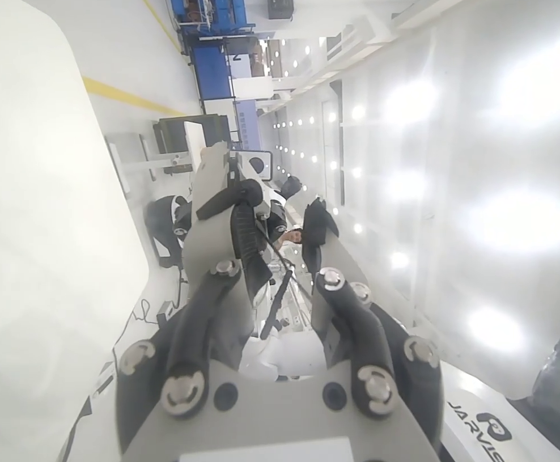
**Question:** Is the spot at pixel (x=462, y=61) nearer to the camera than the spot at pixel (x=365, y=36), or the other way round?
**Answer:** the spot at pixel (x=462, y=61)

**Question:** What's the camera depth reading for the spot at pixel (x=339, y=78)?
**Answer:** 6.26 meters

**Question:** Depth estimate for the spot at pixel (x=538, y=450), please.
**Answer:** 0.31 meters

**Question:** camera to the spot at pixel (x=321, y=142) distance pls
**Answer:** 6.91 meters

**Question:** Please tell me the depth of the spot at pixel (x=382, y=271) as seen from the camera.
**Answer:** 5.91 meters

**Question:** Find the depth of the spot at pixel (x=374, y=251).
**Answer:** 6.02 meters

